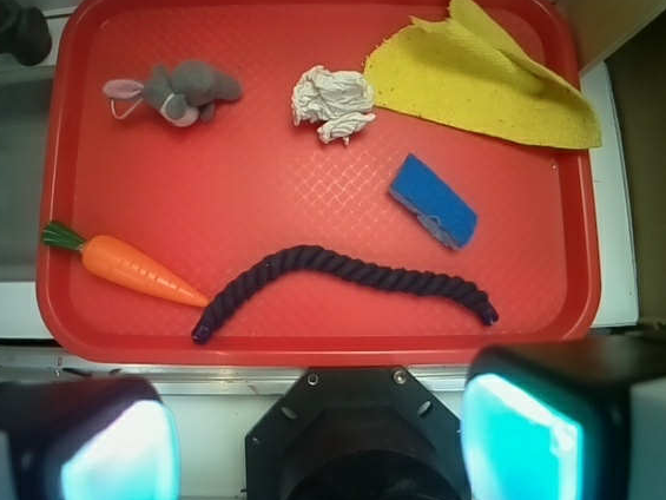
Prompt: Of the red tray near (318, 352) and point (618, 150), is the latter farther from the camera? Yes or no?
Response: yes

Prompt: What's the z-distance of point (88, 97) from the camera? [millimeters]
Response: 284 mm

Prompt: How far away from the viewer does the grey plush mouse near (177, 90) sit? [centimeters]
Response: 25.1 cm

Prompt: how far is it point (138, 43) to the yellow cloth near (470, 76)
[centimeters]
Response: 25.6 cm

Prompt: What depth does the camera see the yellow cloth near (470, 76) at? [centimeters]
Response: 28.2 cm

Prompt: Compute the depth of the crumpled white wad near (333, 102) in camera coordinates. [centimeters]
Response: 25.2 cm

